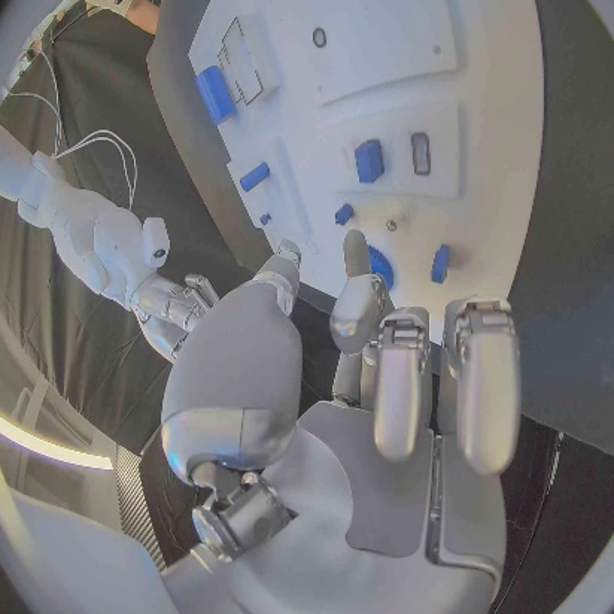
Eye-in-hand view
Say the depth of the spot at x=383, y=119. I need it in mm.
Approx. 106 millimetres.
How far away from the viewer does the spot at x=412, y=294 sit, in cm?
Approx. 20.3 centimetres.
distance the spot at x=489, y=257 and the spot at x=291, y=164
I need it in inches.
Approx. 8.3 inches.
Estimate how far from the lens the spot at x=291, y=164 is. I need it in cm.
Approx. 20.8 centimetres.
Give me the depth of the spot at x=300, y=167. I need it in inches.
Approx. 8.0 inches.
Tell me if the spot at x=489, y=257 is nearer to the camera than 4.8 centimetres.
No.
